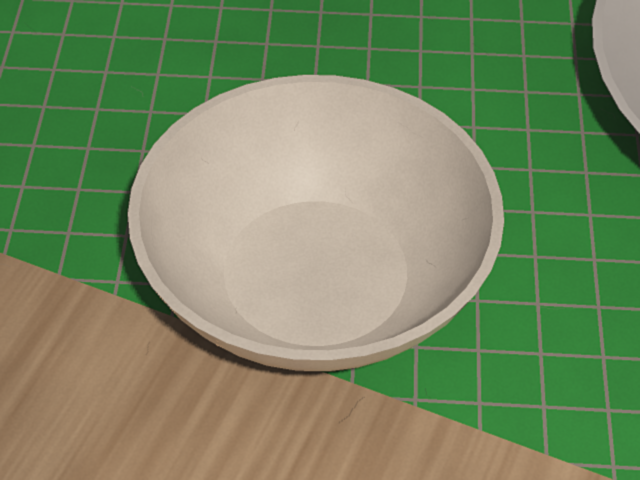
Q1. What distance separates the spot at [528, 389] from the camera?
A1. 0.369 m.

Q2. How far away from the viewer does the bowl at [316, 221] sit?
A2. 0.401 m.

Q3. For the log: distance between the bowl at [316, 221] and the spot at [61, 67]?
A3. 0.112 m.

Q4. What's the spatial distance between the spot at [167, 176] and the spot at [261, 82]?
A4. 0.042 m.

